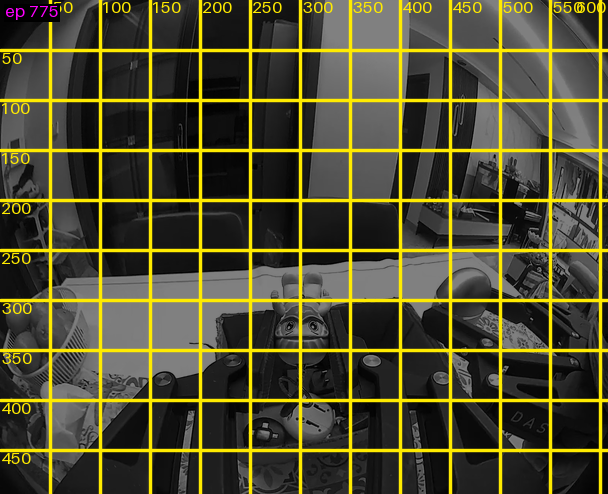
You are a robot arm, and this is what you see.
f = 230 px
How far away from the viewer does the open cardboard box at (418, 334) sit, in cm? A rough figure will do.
about 25 centimeters

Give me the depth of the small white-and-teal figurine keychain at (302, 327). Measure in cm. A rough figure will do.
about 10 centimeters

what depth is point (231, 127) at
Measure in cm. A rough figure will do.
about 268 centimeters

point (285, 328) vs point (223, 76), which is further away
point (223, 76)

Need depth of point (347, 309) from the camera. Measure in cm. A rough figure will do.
about 27 centimeters

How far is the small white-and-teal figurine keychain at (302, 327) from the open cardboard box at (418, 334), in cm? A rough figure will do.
about 22 centimeters

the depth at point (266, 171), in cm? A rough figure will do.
about 143 centimeters

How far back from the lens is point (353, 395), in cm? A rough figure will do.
about 7 centimeters

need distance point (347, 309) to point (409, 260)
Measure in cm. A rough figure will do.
about 48 centimeters

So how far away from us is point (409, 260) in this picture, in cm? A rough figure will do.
about 66 centimeters

